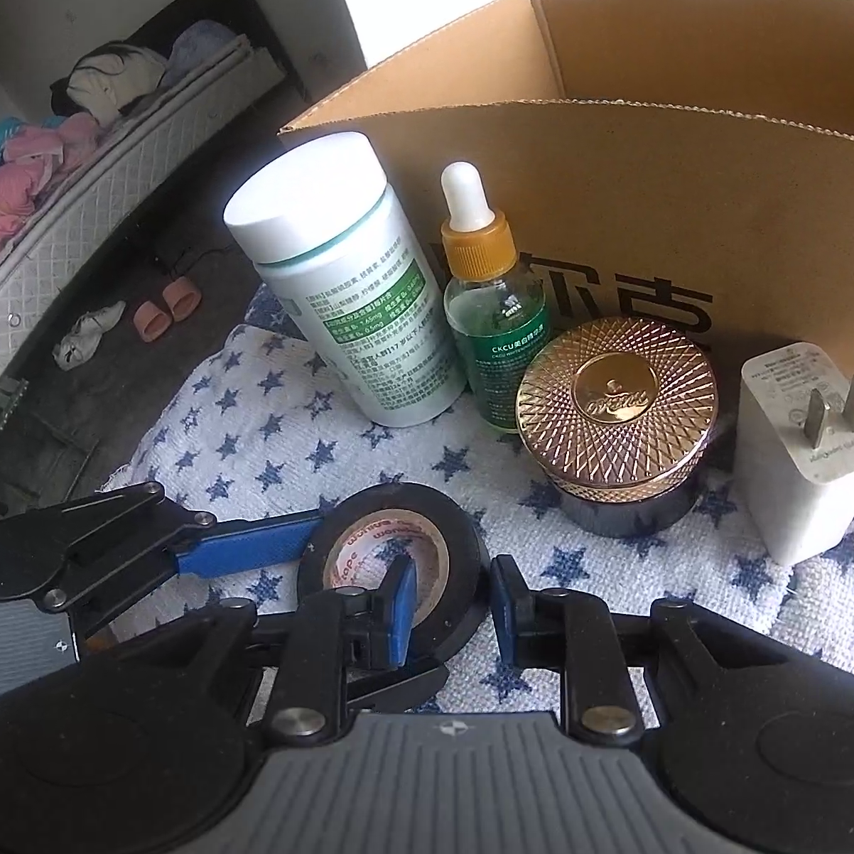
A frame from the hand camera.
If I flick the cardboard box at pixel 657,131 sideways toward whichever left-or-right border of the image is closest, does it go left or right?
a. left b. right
b.

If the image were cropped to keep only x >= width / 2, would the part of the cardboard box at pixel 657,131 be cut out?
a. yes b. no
b.

